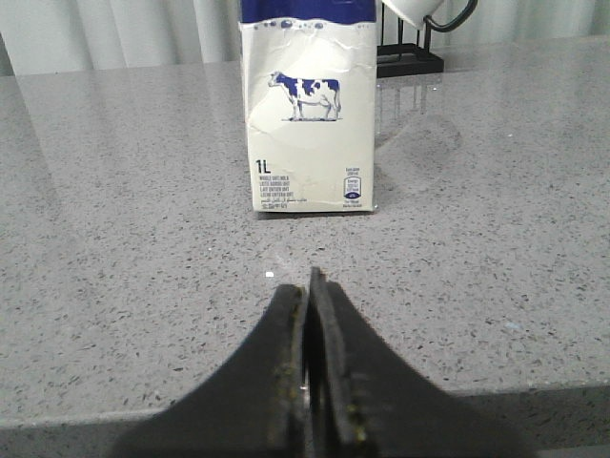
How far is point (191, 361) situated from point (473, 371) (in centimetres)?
11.3

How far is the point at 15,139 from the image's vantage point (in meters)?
0.462

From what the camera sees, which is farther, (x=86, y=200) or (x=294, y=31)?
(x=86, y=200)

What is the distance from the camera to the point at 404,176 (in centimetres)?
33.5

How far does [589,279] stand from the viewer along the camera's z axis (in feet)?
0.732

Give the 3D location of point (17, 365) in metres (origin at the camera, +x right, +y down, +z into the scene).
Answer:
(-0.122, 0.067, 0.199)

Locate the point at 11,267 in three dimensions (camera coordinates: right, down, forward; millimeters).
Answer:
(-165, 33, 264)

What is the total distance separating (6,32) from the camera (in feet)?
2.333

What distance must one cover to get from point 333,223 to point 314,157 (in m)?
0.042

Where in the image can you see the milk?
(308, 111)

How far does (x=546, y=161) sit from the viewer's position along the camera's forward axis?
34.0 centimetres

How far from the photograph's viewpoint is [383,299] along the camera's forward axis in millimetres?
220

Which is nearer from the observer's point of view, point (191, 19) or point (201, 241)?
point (201, 241)

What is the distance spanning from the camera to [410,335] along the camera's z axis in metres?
0.199

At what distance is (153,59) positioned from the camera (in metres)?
0.748

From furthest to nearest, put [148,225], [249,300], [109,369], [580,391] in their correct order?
[148,225]
[249,300]
[109,369]
[580,391]

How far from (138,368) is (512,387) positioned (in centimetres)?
14.6

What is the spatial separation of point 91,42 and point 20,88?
14.9 cm
